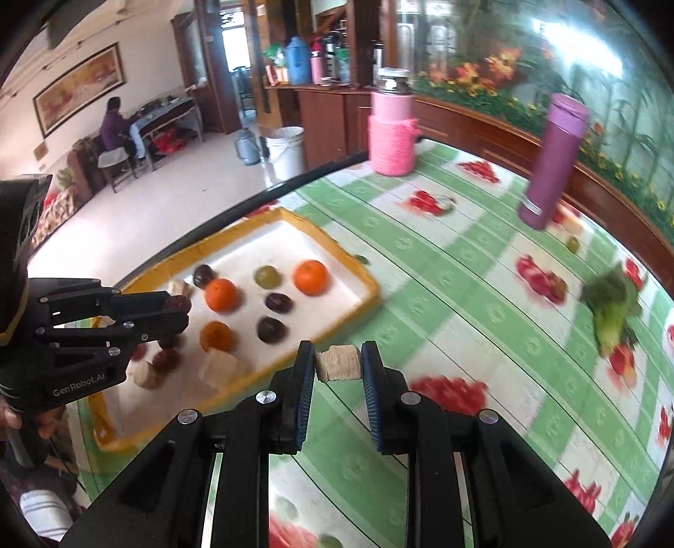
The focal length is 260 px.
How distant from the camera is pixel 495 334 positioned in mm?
216

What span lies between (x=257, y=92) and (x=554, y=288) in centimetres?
240.0

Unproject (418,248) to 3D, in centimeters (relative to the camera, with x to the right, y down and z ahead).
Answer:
(9.9, -3.8, 29.4)

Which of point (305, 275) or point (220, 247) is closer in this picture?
point (305, 275)

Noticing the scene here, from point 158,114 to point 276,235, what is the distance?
11.431ft

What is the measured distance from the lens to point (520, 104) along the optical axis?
0.69m

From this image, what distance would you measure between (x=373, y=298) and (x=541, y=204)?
1.035ft

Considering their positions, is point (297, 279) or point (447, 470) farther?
point (297, 279)

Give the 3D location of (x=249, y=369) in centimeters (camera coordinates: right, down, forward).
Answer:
(-7.5, 7.7, 21.1)

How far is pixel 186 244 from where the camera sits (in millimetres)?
318

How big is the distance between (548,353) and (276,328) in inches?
10.90

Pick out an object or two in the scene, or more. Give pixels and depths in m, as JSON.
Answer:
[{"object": "pale beige chunk", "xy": [338, 363], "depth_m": 0.114}, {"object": "tray", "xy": [337, 253], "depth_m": 0.244}]

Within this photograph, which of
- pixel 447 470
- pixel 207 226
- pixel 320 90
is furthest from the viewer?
pixel 320 90

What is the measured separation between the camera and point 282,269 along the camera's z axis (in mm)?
285

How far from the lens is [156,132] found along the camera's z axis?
2.75 metres

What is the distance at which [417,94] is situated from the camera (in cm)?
99.4

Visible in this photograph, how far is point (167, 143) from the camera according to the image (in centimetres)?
289.7

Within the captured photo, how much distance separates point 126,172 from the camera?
2.52 meters
